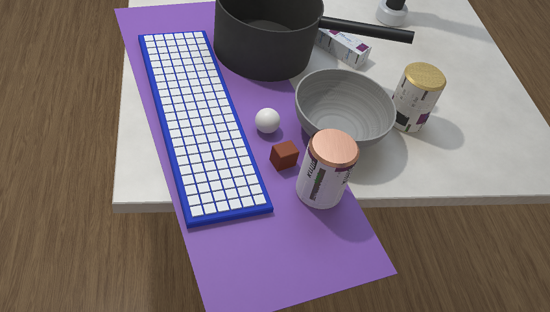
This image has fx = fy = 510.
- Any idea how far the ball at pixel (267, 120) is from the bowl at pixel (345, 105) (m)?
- 0.169 m
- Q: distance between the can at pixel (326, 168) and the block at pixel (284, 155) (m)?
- 0.106 m
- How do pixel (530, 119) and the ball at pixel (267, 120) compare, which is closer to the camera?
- the ball at pixel (267, 120)
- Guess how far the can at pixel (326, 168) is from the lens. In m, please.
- 0.711 m
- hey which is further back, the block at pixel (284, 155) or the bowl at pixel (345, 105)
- the bowl
